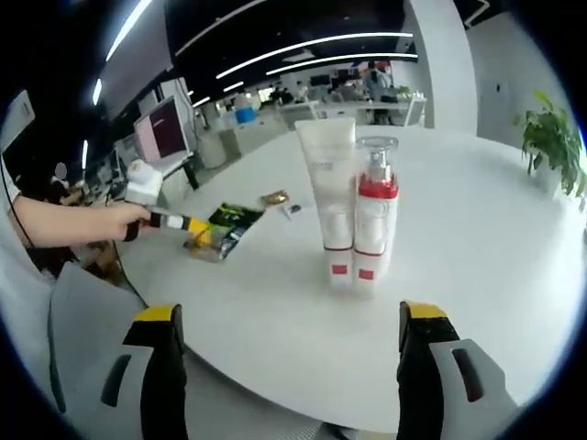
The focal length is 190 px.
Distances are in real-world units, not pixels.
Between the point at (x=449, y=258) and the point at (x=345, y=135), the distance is 230 millimeters.
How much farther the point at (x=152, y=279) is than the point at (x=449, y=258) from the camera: 107 millimeters.
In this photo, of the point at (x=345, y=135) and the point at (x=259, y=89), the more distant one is the point at (x=259, y=89).
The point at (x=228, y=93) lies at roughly 4286 millimeters from the camera.
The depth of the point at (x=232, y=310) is 235 millimeters.
